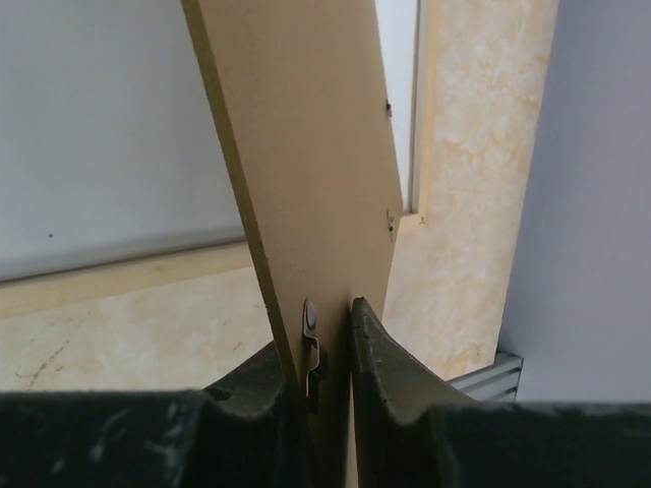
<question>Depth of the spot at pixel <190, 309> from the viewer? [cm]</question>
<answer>29.1</answer>
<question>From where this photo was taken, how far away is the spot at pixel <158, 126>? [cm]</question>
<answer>25.6</answer>
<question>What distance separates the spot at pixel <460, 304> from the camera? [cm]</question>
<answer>47.9</answer>
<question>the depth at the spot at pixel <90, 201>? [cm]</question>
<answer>24.3</answer>
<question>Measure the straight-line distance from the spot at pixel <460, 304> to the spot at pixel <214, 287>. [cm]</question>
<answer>29.1</answer>
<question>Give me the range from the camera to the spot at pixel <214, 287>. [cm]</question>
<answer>29.7</answer>
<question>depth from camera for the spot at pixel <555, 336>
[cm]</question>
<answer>56.2</answer>
